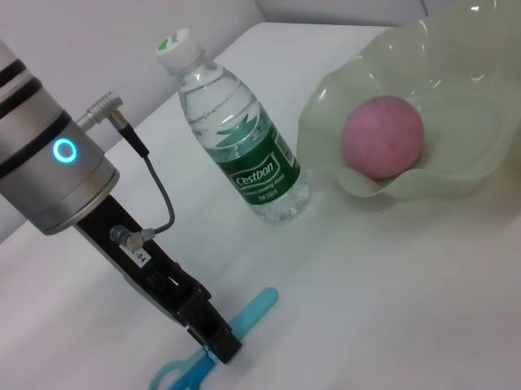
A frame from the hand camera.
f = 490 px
Estimate depth: the bottle. No need to be exact.
38 centimetres
How long do you think the bottle is? No need to be exact.
18 centimetres
What's the range from the camera to the blade? No need to be exact.
38 centimetres
I'm curious how wide the bottle is. No need to be exact.
6 centimetres
